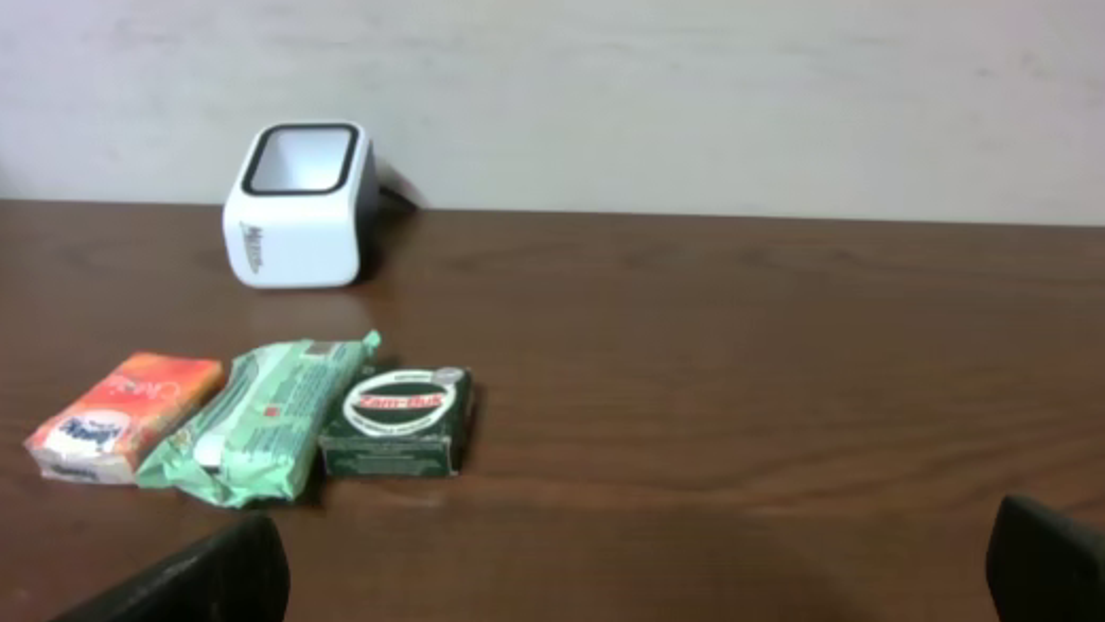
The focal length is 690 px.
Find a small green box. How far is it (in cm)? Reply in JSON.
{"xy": [393, 436], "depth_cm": 32.2}
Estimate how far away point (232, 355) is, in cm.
41.8
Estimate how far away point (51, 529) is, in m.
0.300
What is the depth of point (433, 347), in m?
0.428
